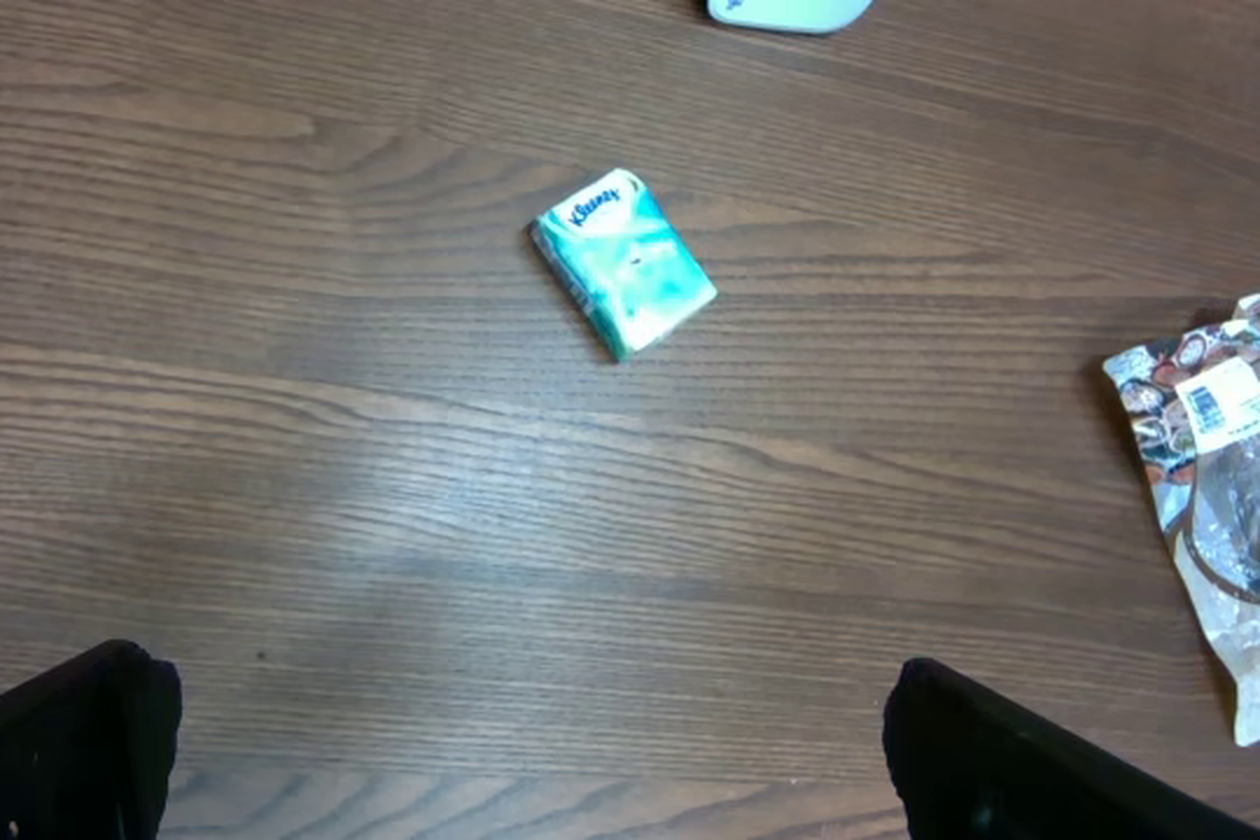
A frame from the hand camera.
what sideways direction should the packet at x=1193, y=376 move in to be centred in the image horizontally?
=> left
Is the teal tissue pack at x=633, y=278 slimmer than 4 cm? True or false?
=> false
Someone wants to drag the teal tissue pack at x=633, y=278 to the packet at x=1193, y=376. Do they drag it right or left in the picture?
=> right
